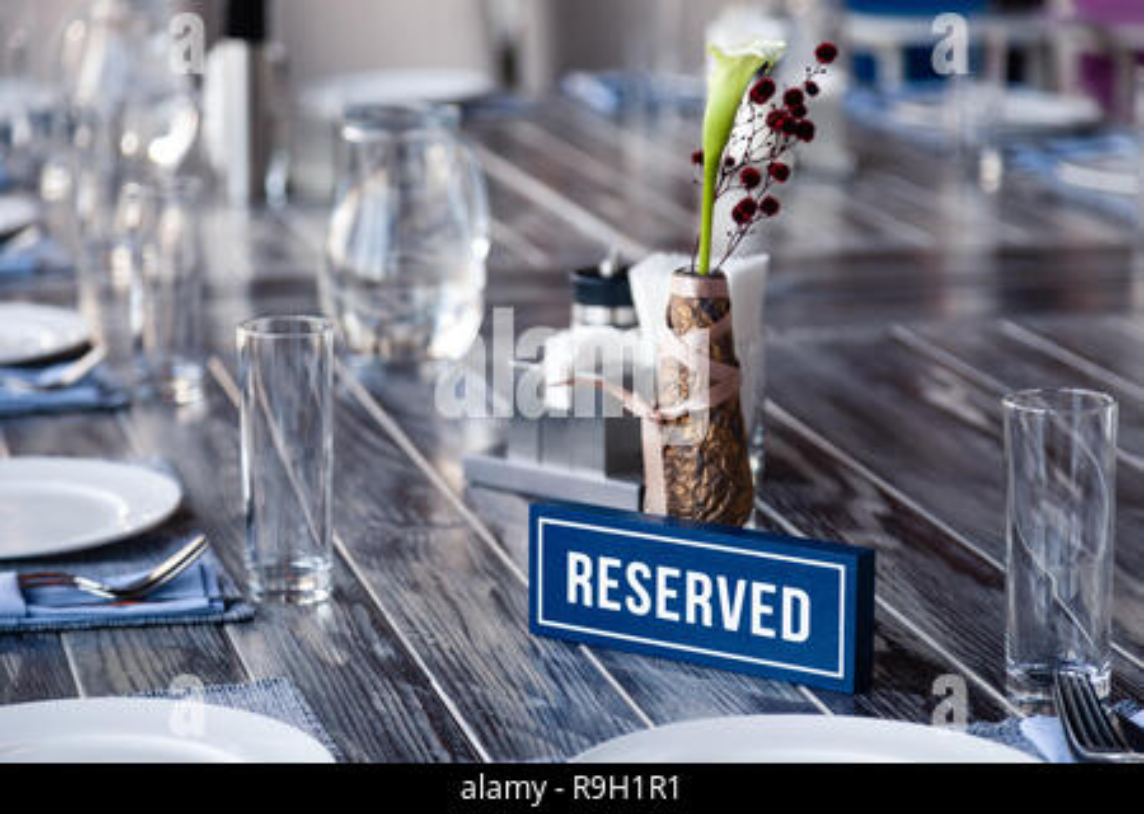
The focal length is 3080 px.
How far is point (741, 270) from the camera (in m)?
1.98
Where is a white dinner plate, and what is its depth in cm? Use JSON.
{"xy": [799, 741], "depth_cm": 154.1}
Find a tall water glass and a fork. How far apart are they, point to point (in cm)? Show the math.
Tall water glass: at (1058, 538), depth ~ 165.5 cm
Fork: at (128, 588), depth ~ 179.5 cm
Difference in the image plane ~ 52.1 cm
Depth difference = 179.5 - 165.5 = 14.0 cm
Distance = sqrt(difference in the image plane**2 + depth difference**2) = sqrt(52.1**2 + 14.0**2) = 53.9 cm
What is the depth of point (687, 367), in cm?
178.9
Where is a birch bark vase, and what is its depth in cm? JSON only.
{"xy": [700, 431], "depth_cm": 179.9}
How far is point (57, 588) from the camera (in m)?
1.81
